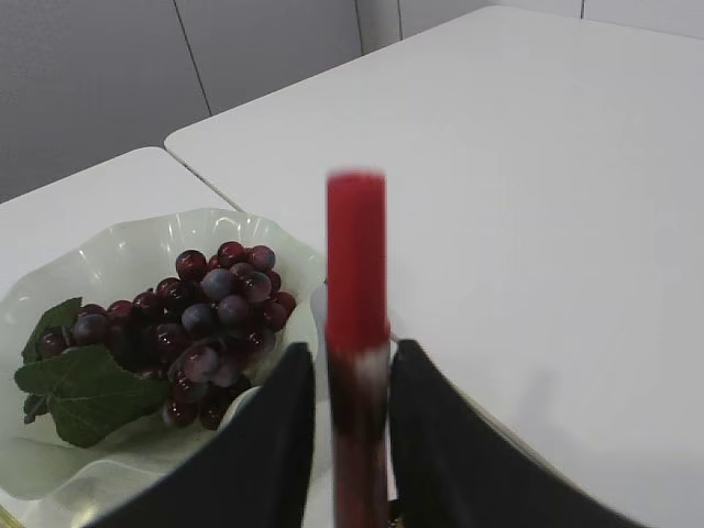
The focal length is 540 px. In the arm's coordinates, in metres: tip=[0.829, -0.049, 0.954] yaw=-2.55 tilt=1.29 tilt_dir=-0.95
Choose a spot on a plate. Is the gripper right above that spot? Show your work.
Plate: at (133, 463)
Spot straight below the gripper: (349, 356)
Gap right in the image ≈ -0.109 m
Gap up in the image ≈ 0.053 m, after correcting for the viewing angle (in raw pixels, the point is below the landing spot)
Image right, in the arm's axes = (cos(yaw), sin(yaw)) = (cos(-2.55), sin(-2.55)) = (-0.830, -0.558)
Image up, in the arm's axes = (-sin(yaw), cos(yaw)) = (0.558, -0.830)
Move = gap right · image right + gap up · image up = -0.109 · (-0.830, -0.558) + 0.053 · (0.558, -0.830) = (0.120, 0.017) m
Goal = tip + move = (0.829, -0.049) + (0.120, 0.017) = (0.949, -0.032) m
Distance to move = √(0.120² + 0.017²) = 0.121 m
Lined up (within 0.02 m)? 0.121 ≥ 0.02, so no
